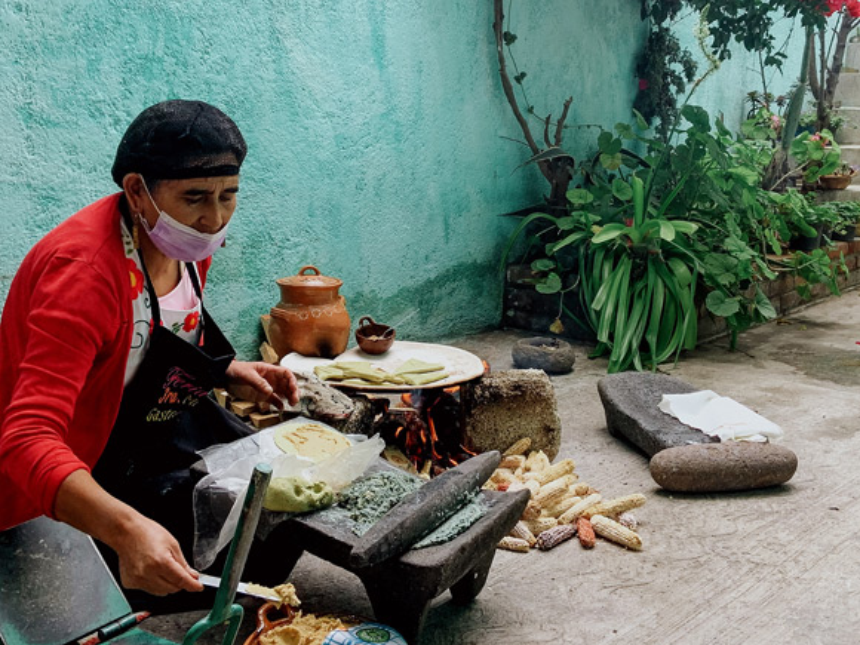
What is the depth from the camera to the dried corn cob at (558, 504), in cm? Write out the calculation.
Opposite edges: (540, 514), (582, 497)
Physical size across the view: about 15.2 cm
Size in pixels = sqrt((582 - 540)^2 + (514 - 497)^2) = 45 px
Focal length: about 1070 px
Distance = focal length * physical size / size in pixels = 1070 * 15.2 / 45 = 361.4 cm
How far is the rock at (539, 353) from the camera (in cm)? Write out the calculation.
Opposite edges: (511, 348), (575, 361)
Physical size across the view: about 31.5 cm
Size in pixels = sqrt((575 - 511)^2 + (361 - 348)^2) = 65 px
Distance = focal length * physical size / size in pixels = 1070 * 31.5 / 65 = 518.5 cm
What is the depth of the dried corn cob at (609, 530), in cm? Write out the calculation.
Opposite edges: (577, 525), (640, 538)
Physical size across the view: about 20.5 cm
Size in pixels = sqrt((640 - 577)^2 + (538 - 525)^2) = 64 px
Distance = focal length * physical size / size in pixels = 1070 * 20.5 / 64 = 342.7 cm
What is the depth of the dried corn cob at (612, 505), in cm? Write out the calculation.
Opposite edges: (587, 514), (645, 500)
Physical size across the view: about 20.1 cm
Size in pixels = sqrt((645 - 587)^2 + (514 - 500)^2) = 60 px
Distance = focal length * physical size / size in pixels = 1070 * 20.1 / 60 = 358.4 cm
